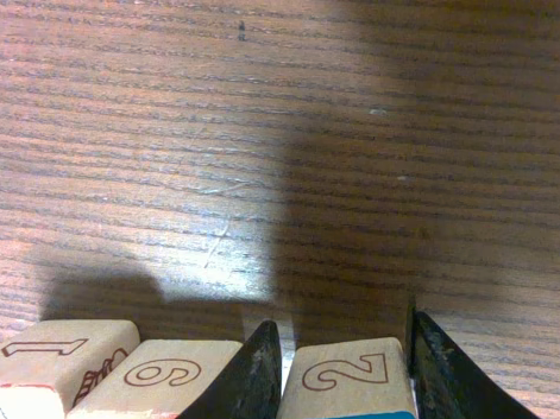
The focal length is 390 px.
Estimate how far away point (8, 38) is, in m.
0.096
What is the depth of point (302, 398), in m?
0.081
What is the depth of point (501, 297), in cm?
10.2
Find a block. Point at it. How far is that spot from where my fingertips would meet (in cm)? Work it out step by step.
Where the fingertips would meet: pixel (335, 353), depth ≈ 9.5 cm
Block: pixel (348, 387), depth ≈ 8.3 cm
Ahead = object depth - fingertip depth = 8.3 - 9.5 = -1.2 cm
Right of the fingertips ≈ 0.3 cm
Down from the fingertips ≈ 0.3 cm
Distance = sqrt(ahead^2 + right^2 + down^2) = sqrt((-1.2)^2 + 0.3^2 + 0.3^2) = 1.3 cm
